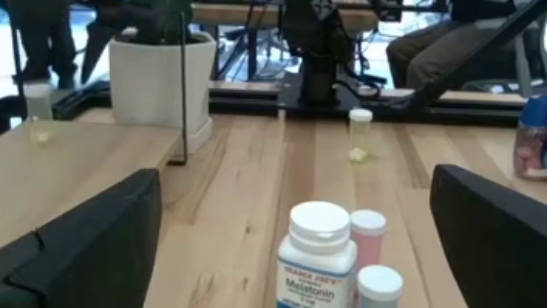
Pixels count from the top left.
1. Up or down in my own frame, to aim at the white cap near [380, 282]?
Down.
2. Up or down in my own frame, to aim at the white bottle near [315, 254]?
Down.
3. fingertips to the white cap near [380, 282], forward component along the tool axis only? Round it.
6 inches.
4. Lateral offset, tool tip to the white cap near [380, 282]? Round it.
Right by 3 inches.
5. What's the remaining forward stroke to the white bottle near [315, 254]? Round it.
7 inches.
